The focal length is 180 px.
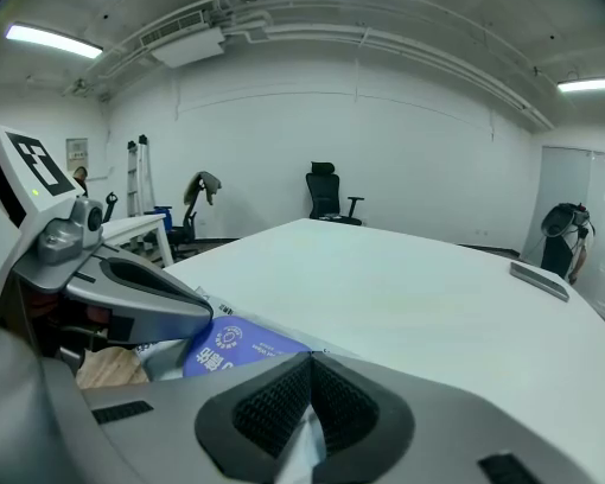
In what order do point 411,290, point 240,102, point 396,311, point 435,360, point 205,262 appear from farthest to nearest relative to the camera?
point 240,102 → point 205,262 → point 411,290 → point 396,311 → point 435,360

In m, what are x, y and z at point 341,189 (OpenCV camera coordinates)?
(0.522, -0.732, 2.401)

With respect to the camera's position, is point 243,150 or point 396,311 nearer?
point 396,311

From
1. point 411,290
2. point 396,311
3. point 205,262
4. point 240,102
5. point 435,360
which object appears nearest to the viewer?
point 435,360

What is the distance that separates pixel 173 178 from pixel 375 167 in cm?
297.7

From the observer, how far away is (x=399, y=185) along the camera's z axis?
2317 mm

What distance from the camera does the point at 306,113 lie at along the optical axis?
2.084m

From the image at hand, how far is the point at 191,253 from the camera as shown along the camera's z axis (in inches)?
89.72

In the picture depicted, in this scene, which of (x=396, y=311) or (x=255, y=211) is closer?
(x=396, y=311)

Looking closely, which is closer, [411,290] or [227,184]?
[411,290]

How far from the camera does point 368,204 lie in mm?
2454

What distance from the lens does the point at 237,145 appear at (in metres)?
2.262

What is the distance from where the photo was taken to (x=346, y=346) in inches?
6.26

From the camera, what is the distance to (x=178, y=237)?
1.905 metres

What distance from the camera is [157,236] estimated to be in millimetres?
1044

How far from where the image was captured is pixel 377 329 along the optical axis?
0.180 meters

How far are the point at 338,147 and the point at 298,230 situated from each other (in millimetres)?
2133

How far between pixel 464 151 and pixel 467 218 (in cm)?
111.3

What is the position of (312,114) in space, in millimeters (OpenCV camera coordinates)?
(111, -1650, 2086)

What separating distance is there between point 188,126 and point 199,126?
0.211m

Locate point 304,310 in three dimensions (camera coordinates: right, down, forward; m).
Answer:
(0.002, 0.085, 0.214)

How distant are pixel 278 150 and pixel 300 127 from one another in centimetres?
41.1

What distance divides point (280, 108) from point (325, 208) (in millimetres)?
1443
